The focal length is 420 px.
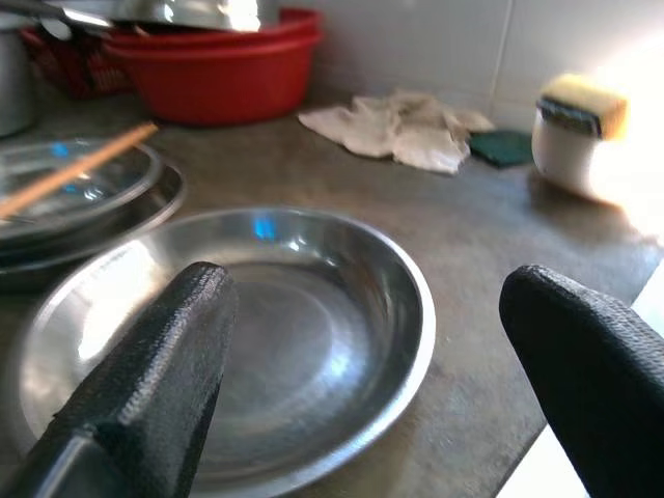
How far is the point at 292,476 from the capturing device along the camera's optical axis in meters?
0.13

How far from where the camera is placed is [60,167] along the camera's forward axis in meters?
0.33

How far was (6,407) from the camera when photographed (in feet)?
0.52

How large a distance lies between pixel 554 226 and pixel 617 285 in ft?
0.23

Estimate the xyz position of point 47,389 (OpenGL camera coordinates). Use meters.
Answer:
(-0.118, -0.061, -0.171)

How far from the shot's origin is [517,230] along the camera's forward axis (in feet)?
1.04

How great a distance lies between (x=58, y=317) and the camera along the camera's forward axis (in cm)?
20.0

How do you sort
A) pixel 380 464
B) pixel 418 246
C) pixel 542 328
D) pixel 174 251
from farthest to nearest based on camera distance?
pixel 418 246, pixel 174 251, pixel 380 464, pixel 542 328

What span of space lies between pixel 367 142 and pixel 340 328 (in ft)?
0.94

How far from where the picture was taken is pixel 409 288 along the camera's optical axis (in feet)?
0.70

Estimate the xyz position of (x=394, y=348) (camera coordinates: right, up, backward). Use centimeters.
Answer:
(2.8, -5.0, -20.0)

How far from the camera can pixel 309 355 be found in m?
0.21

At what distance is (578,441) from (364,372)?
13.2cm

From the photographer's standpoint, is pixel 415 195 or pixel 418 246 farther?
pixel 415 195

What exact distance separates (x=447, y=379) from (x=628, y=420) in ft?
0.48

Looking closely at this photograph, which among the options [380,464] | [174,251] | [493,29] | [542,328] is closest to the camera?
[542,328]

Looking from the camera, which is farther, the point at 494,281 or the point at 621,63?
the point at 621,63

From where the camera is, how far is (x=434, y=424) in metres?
0.18

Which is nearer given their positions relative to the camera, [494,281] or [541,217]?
[494,281]

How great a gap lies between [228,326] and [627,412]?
7.3cm

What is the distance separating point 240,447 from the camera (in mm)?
170

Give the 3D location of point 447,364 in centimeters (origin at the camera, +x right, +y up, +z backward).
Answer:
(5.6, -6.1, -20.8)

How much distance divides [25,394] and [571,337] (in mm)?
192
